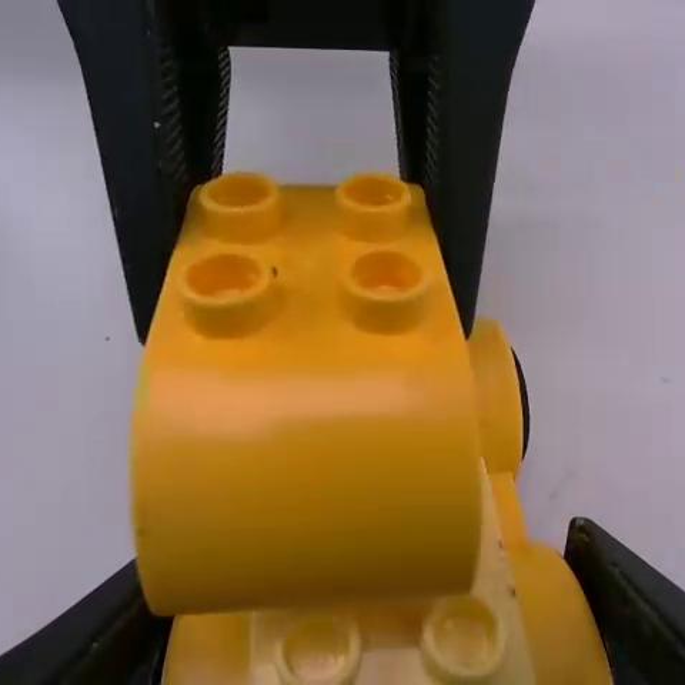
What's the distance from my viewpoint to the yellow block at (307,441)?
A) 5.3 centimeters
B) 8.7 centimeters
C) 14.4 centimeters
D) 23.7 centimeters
A
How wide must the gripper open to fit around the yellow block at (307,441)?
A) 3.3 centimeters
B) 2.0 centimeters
A
